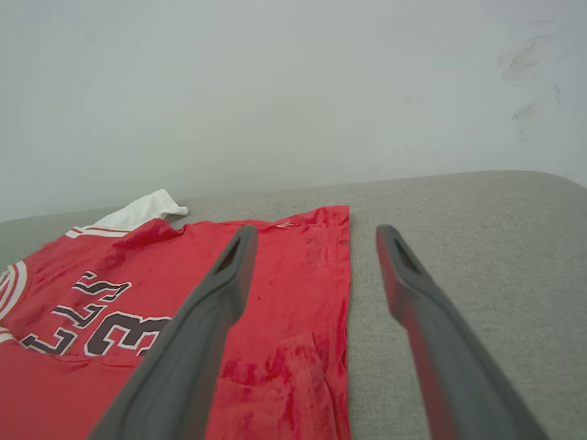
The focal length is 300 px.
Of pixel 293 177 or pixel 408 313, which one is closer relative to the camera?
pixel 408 313

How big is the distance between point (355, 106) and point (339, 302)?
0.412 metres

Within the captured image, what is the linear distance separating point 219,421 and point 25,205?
3.011ft

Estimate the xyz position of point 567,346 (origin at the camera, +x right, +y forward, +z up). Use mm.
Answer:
(190, 190, -88)

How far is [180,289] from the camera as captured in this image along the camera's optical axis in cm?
29.8

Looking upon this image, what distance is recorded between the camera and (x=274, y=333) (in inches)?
9.34

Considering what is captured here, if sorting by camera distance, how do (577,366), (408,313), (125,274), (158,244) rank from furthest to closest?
1. (158,244)
2. (125,274)
3. (577,366)
4. (408,313)

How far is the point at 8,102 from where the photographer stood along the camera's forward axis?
0.636 metres

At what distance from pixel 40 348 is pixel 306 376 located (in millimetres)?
248

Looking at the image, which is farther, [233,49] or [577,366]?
[233,49]

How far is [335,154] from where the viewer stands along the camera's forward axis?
0.600 m

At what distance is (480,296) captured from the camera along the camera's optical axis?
233 mm

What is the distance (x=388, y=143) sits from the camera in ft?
1.879

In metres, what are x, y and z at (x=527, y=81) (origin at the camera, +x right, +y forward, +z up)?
(0.402, 0.476, 0.239)

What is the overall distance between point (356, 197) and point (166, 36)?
435 millimetres

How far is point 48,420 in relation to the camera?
21.7 cm

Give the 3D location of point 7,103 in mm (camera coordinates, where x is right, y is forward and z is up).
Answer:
(-607, 639, 247)

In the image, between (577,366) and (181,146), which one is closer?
(577,366)

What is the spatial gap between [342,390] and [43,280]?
368 millimetres

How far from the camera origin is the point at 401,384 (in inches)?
7.53

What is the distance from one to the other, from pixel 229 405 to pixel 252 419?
19 mm

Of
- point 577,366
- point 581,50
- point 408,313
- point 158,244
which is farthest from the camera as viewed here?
point 581,50

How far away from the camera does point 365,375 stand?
20.0 cm
